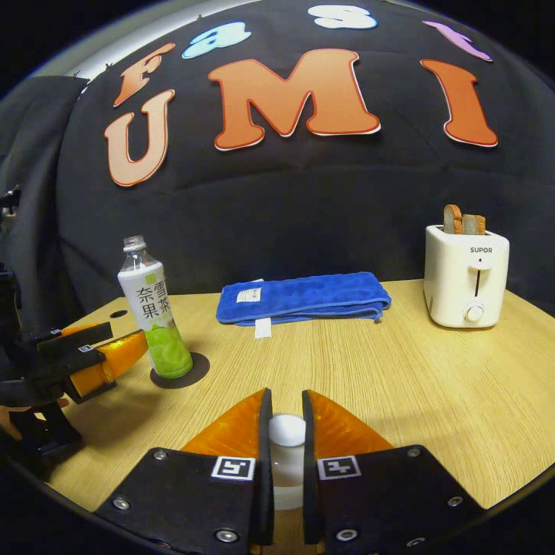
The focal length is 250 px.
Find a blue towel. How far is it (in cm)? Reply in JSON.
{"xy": [344, 295], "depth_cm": 51.3}
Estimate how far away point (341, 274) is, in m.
0.614
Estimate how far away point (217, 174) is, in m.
0.544
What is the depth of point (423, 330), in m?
0.377
